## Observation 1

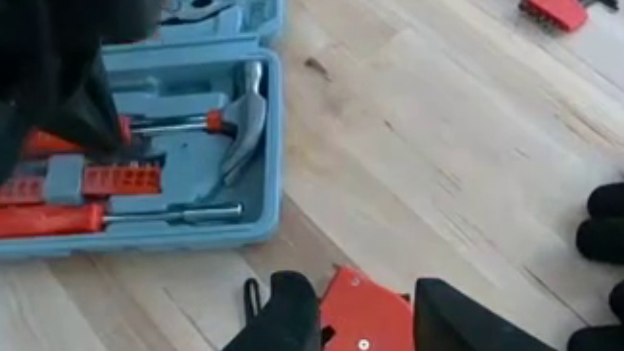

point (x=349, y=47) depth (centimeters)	40
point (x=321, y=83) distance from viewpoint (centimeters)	39
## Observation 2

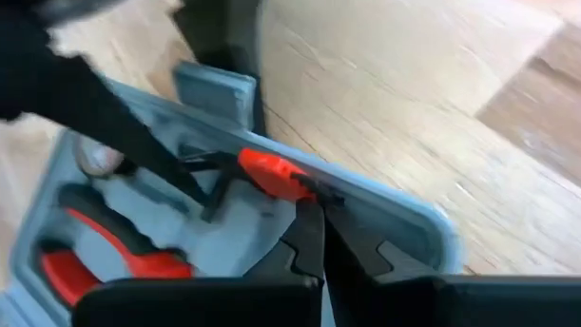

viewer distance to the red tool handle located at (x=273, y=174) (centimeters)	11
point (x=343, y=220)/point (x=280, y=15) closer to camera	point (x=343, y=220)
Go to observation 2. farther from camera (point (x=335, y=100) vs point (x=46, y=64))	point (x=335, y=100)
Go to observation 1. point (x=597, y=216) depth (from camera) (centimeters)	32
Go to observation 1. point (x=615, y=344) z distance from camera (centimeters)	29
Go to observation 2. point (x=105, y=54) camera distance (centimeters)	21
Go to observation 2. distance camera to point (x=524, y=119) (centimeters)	11
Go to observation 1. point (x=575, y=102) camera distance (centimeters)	36
